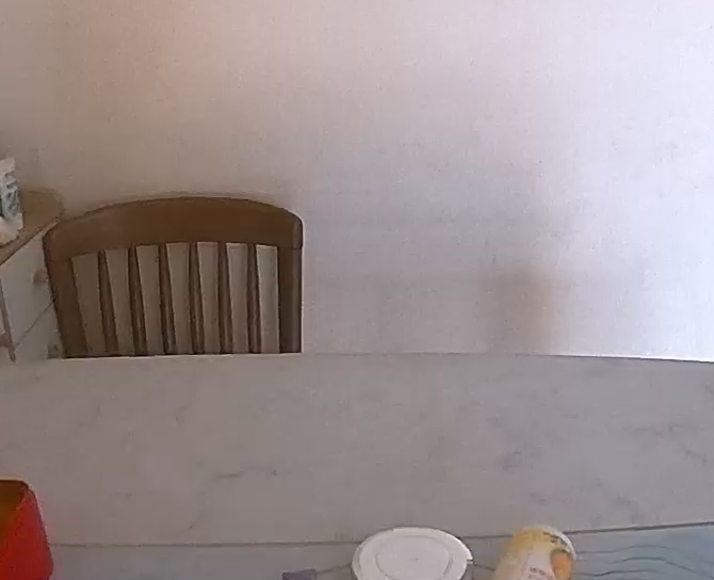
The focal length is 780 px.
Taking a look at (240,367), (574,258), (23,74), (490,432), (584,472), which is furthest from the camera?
(574,258)

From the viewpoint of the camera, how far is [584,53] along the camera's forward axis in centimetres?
132.2

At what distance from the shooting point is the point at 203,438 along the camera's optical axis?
2.148 ft

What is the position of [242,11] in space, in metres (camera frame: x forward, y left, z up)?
(1.287, 0.192, 0.478)

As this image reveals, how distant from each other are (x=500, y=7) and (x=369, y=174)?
373mm

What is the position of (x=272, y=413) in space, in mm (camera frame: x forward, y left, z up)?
(697, 75, -108)

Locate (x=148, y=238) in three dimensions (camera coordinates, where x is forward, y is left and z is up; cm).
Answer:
(133.7, 35.6, 9.5)

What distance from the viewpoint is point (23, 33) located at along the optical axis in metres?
1.274

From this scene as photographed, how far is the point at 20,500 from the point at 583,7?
119.8cm

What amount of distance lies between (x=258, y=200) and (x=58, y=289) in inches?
15.08

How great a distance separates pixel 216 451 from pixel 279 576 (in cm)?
16.8

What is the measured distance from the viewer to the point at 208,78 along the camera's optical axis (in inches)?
52.05

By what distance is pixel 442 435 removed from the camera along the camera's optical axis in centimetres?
65.4

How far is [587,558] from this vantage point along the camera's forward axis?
0.495 meters

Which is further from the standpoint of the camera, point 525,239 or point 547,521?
point 525,239

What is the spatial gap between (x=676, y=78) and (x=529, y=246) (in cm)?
42.3

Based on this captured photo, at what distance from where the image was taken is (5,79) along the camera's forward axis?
4.262 ft

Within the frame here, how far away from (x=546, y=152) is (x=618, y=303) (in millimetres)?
331

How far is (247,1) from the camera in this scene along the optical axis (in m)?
1.281

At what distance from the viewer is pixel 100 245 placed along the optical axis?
1.325 meters

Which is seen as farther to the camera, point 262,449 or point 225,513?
point 262,449

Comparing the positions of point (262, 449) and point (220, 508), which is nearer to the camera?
point (220, 508)

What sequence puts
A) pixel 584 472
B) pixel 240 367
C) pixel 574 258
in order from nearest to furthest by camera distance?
pixel 584 472
pixel 240 367
pixel 574 258
